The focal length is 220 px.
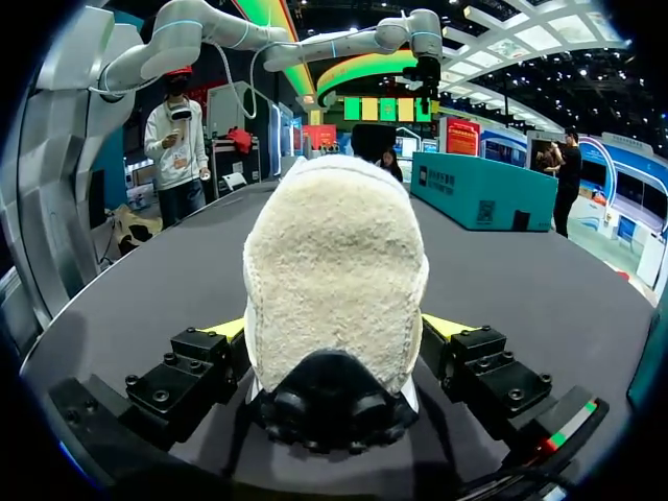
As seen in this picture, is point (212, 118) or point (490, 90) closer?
point (212, 118)

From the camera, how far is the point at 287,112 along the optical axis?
5116mm

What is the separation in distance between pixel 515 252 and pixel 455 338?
0.322 m

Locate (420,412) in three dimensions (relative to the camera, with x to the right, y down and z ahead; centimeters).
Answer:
(4.5, 9.6, 8.9)

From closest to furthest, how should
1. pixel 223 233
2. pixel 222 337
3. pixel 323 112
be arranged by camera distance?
pixel 222 337 → pixel 223 233 → pixel 323 112

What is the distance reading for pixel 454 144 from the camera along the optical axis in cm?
551.9

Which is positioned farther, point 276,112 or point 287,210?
point 276,112

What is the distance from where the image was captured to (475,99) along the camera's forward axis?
200.85 inches

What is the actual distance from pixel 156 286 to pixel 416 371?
0.277m

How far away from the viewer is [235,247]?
0.292 meters

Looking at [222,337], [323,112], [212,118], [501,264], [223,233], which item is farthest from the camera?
[323,112]

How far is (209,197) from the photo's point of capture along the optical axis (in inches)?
73.18

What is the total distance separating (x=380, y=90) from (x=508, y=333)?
6.550m

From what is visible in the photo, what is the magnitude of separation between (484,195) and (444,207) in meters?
0.127

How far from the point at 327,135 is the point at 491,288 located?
19.327 feet

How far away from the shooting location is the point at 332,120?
544.2cm

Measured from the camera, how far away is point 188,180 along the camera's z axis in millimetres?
1166

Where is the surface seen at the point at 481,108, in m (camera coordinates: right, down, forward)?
(4.665, -4.322, 5.178)

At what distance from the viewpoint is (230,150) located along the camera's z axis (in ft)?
6.204

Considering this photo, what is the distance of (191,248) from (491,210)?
0.528m

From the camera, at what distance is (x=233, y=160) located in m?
1.983

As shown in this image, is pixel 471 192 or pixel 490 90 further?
pixel 490 90

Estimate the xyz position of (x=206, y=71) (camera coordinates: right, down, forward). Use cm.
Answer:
(-303.0, -383.6, 323.4)
